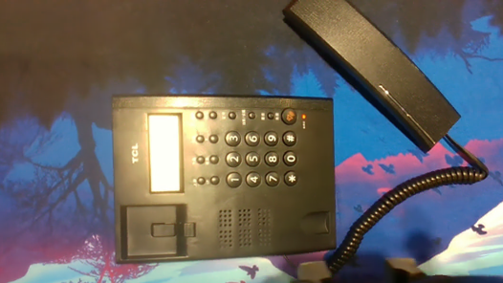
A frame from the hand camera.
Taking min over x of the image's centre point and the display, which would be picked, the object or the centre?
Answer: The object.
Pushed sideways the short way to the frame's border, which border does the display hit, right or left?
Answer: Left.
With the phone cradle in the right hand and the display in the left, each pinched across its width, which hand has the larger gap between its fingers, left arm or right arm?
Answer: Right arm.
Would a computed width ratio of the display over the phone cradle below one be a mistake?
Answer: No.
